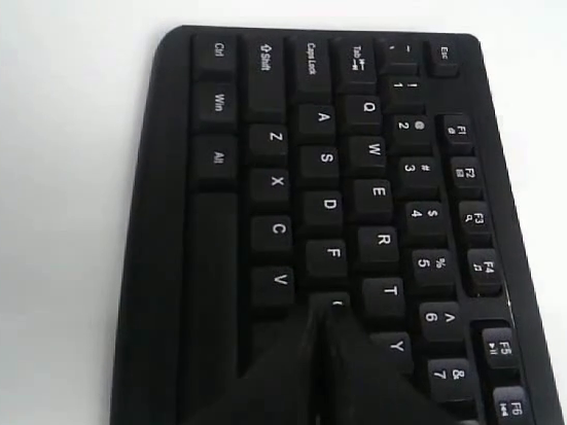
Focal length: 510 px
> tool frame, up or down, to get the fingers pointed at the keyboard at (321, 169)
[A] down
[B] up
[B]
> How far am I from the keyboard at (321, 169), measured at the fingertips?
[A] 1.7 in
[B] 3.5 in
[B]
